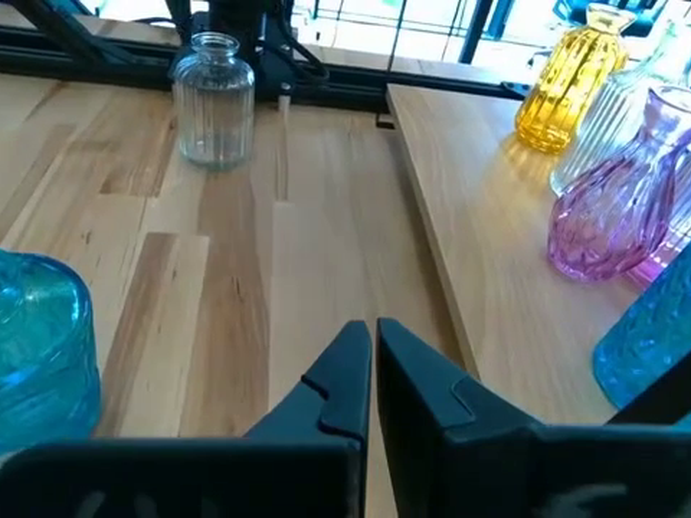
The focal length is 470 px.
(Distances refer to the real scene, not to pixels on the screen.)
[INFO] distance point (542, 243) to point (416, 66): 14.5 inches
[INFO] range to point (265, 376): 10.3 inches
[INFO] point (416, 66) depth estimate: 23.6 inches
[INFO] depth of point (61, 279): 7.3 inches
